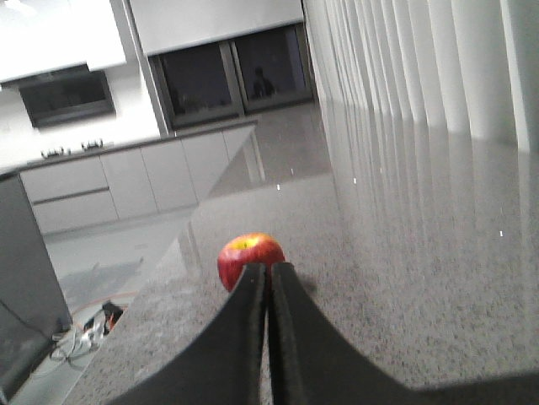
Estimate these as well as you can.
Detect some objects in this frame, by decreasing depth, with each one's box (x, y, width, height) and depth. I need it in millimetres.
white curtain: [304, 0, 235, 151], 884 mm
red apple: [217, 233, 69, 59], 424 mm

